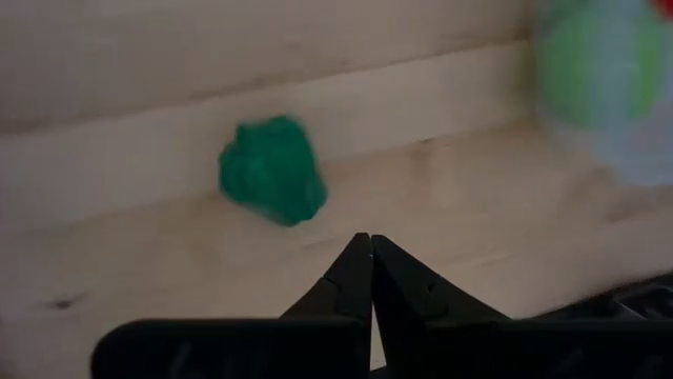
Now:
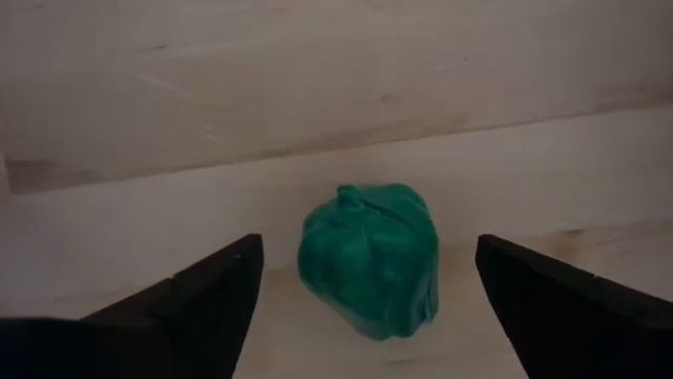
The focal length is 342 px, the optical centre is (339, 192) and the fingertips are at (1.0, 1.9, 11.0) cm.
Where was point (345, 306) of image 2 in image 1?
[258, 205]
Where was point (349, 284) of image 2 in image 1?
[258, 191]
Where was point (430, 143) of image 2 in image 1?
[321, 82]
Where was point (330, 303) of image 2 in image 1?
[246, 205]
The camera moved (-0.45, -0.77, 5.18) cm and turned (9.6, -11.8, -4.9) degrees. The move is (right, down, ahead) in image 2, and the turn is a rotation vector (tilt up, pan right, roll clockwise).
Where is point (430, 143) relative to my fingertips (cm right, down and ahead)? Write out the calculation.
In image 1: (321, 82)
Lens distortion: small
Without the rotation = (321, 82) rotated by (-9.6, 11.8, 4.9) degrees = (398, 144)
Parallax in x = 398 − 430 = -32 px
Pixels from centre = 398 − 339 = 59 px
Depth = (focal length × move right − pixels from centre × move ahead) / parallax = (342 × (-0.45) − 59 × 5.18) / (-32) = (-153.9 − 305.62) / (-32) = -459.52 / (-32) = 14.4 cm
Right of the camera = (x − centre x) × depth / focal length = (430 − 339) × 14.4 / 342 = 3.8 cm
Down from the camera = (y − centre y) × depth / focal length = (143 − 192) × 14.4 / 342 = -2.1 cm
Offset = (right, down, depth) − fingertips = (3.8, -2.1, 14.4) − (1.0, 1.9, 11.0) = (2.8, -4.0, 3.4) cm
Between the fingers? no
